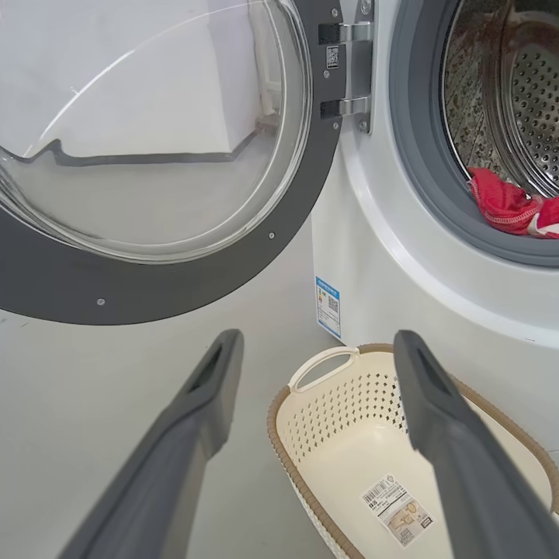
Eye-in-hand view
I need the width of the printed notice located at [387, 499].
Approx. 5.3 centimeters

